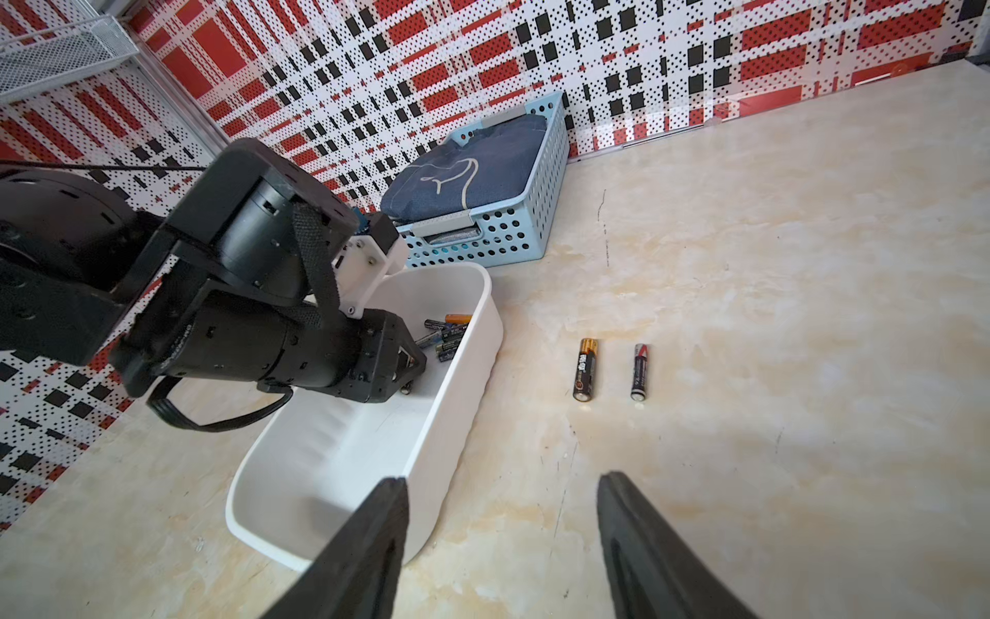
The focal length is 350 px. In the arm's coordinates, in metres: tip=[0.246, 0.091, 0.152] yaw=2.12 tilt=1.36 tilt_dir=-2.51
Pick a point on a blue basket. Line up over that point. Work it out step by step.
Blue basket: pixel (500, 233)
Spot straight below the gripper: below the image
Error right in the image ≈ -0.034 m
Error up in the image ≈ 0.310 m
Image right, in the arm's axes = (cos(yaw), sin(yaw)) = (cos(2.12), sin(2.12)) = (-0.522, 0.853)
Image up, in the arm's axes = (-sin(yaw), cos(yaw)) = (-0.853, -0.522)
Move = error right · image right + error up · image up = -0.034 · (-0.522, 0.853) + 0.310 · (-0.853, -0.522) = (-0.247, -0.191) m
Goal = tip + move = (0.246, 0.091) + (-0.247, -0.191) = (-0.001, -0.100) m
Distance to move = √((-0.247)² + (-0.191)²) = 0.312 m
Lined up before the move (within 0.02 m)? 0.312 ≥ 0.02, so no
